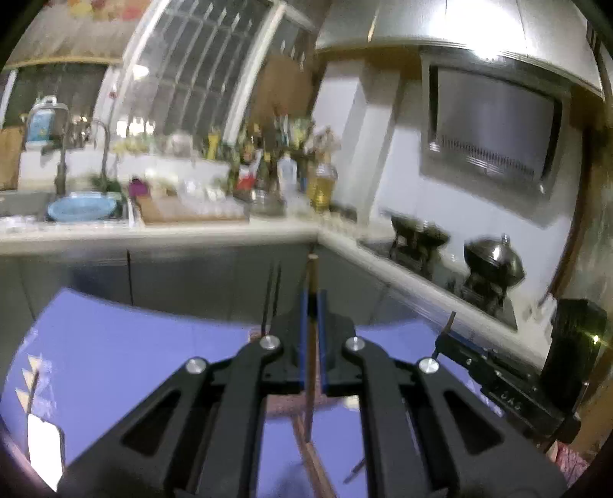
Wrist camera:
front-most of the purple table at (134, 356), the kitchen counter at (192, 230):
purple table
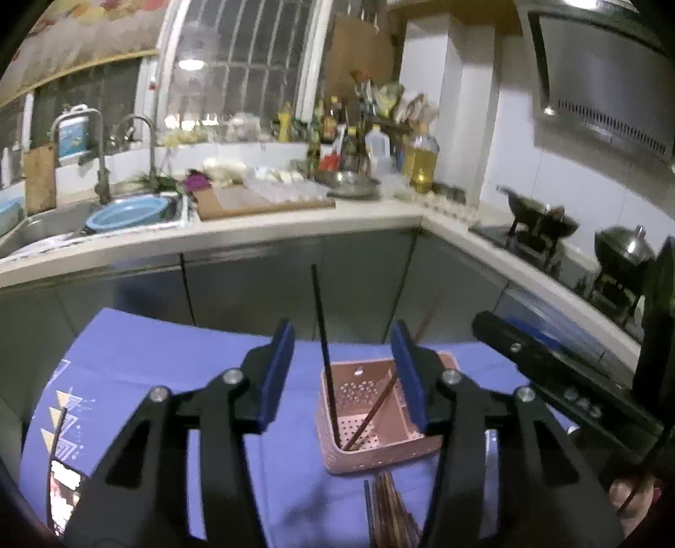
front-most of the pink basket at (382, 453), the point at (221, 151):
pink basket at (382, 453)
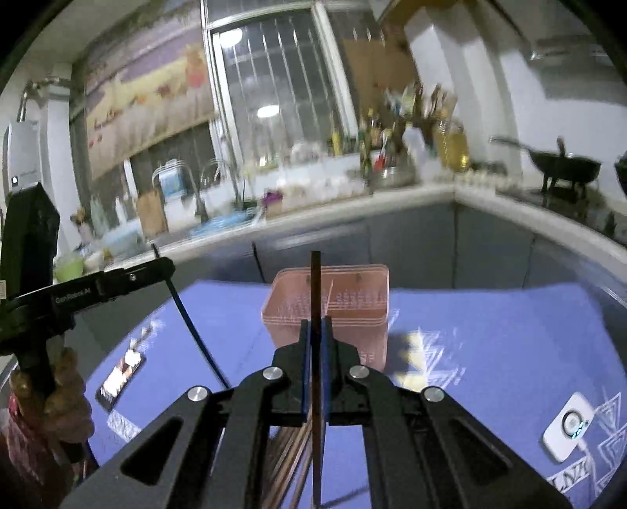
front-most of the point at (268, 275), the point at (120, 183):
point at (268, 275)
